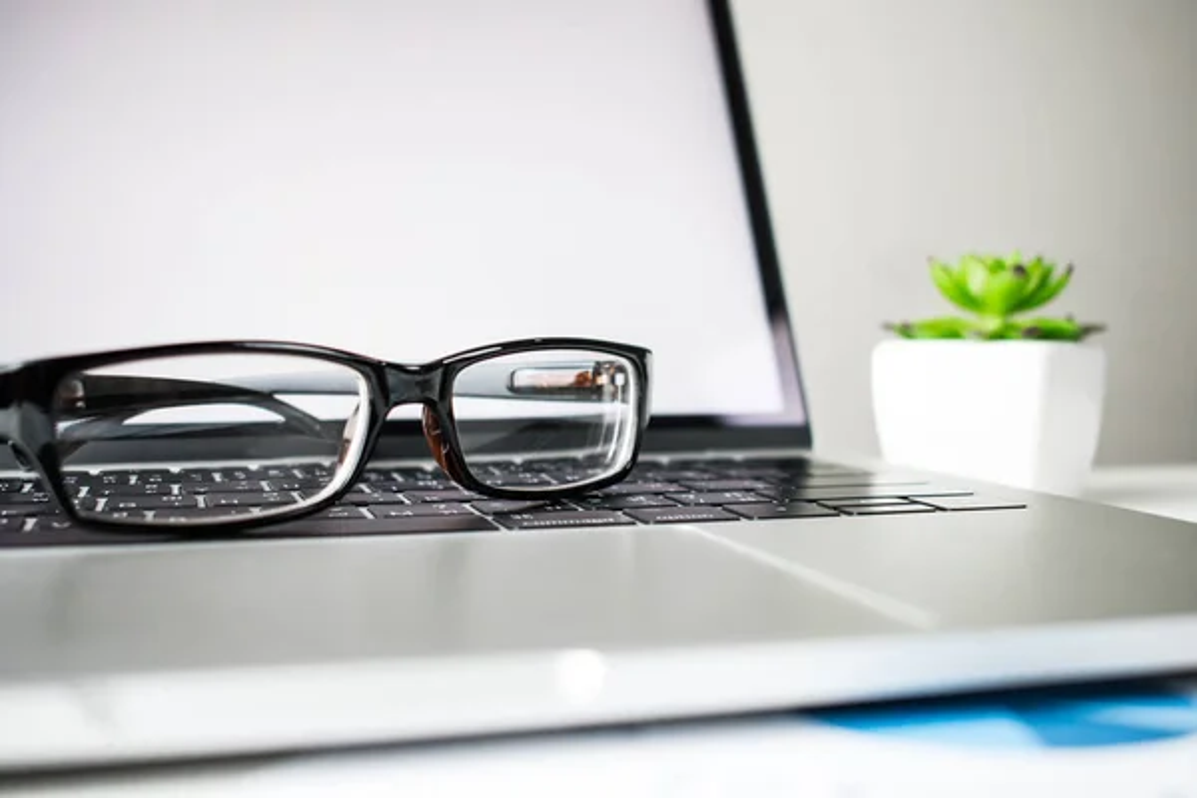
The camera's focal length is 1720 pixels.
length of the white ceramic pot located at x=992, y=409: 7.7 cm.
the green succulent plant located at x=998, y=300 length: 7.4 cm.
